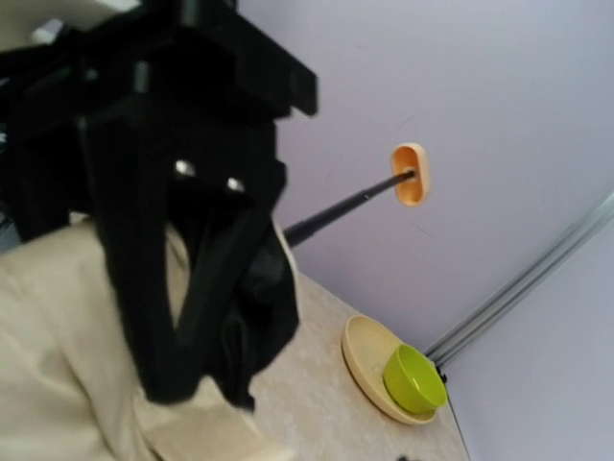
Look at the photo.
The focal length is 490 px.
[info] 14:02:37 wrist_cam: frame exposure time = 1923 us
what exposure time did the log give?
1923 us
Which is the more distant of the spot at pixel x=411, y=175 and the point at x=387, y=291? Answer in a sentence.
I think the point at x=387, y=291.
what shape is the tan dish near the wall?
round and shallow
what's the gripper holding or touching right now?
some beige cloth-like material
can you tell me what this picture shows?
a black gripper is up close against some beige fabric-like material, with a green bowl on a tan plate and a dark rod with an orange end piece in front of a pale wall.
